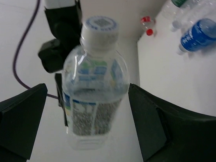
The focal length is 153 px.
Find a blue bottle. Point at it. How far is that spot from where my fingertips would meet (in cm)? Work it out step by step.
Where the fingertips would meet: at (85, 87), depth ≈ 14.9 cm
Blue bottle: at (198, 35), depth ≈ 37.7 cm
Forward = object depth - fingertip depth = 37.7 - 14.9 = 22.8 cm
Right of the fingertips ≈ 27.1 cm
Down from the fingertips ≈ -10.1 cm
Straight-line distance = √(forward² + right² + down²) = √(22.8² + 27.1² + (-10.1)²) = 36.8 cm
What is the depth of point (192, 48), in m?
0.413
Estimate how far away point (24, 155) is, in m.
0.105
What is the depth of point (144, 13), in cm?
81.8
